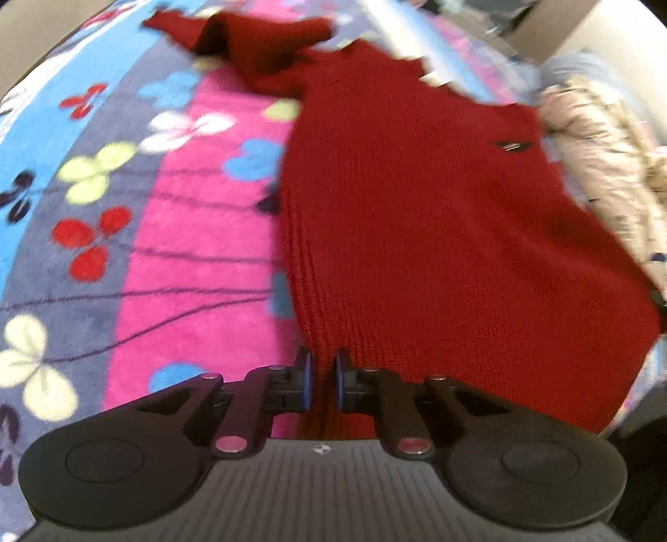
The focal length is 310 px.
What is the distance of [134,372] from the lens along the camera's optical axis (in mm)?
141

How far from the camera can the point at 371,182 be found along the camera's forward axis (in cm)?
23.5

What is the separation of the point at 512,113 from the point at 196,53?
19.00 inches

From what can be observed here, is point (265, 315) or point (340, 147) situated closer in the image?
point (265, 315)

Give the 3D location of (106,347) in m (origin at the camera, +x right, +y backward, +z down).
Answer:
(-0.122, -0.139, 0.039)

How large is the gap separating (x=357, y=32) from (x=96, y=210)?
60.2 centimetres

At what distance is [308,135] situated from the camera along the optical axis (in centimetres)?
24.5

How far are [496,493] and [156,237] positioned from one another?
0.678 feet

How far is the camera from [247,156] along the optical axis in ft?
0.765

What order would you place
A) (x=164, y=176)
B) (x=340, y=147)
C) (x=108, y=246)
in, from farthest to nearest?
(x=340, y=147), (x=164, y=176), (x=108, y=246)

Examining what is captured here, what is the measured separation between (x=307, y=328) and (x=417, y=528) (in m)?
0.124

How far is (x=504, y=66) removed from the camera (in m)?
1.063

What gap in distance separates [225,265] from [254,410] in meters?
0.130

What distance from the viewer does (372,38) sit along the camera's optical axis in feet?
1.634

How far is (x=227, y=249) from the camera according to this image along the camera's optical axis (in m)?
0.193

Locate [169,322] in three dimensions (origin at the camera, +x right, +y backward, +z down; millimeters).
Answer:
(-89, -160, 25)

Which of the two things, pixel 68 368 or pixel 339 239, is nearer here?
pixel 68 368

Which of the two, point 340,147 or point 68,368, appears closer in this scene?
point 68,368

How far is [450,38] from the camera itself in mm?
855

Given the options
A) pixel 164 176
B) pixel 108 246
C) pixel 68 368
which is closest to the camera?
pixel 68 368

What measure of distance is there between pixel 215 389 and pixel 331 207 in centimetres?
15.7

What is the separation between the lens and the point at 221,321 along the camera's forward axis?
0.173m

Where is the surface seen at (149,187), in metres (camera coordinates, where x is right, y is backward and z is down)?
(-0.125, -0.189, -0.064)
